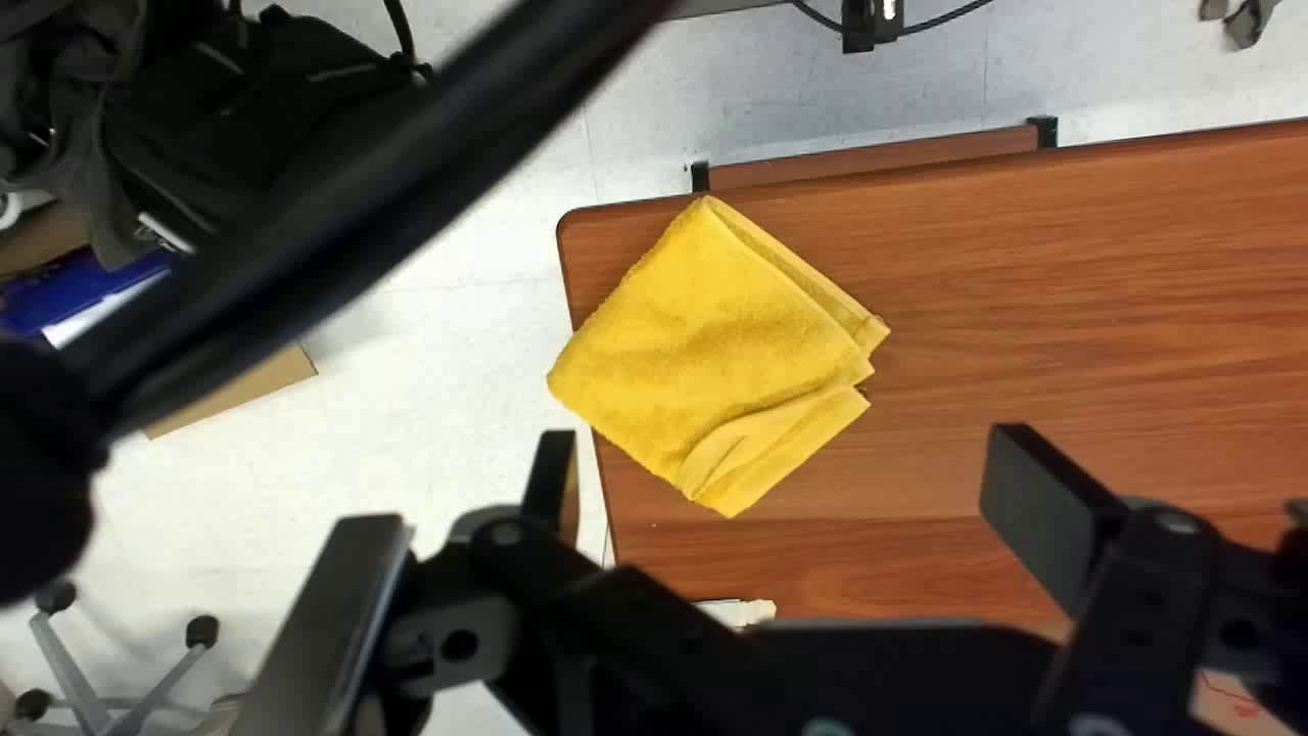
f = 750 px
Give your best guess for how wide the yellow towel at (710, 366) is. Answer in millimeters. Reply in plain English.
The width of the yellow towel at (710, 366) is 169 mm.
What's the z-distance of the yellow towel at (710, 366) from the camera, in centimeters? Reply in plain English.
The z-distance from the camera to the yellow towel at (710, 366) is 48.5 cm.
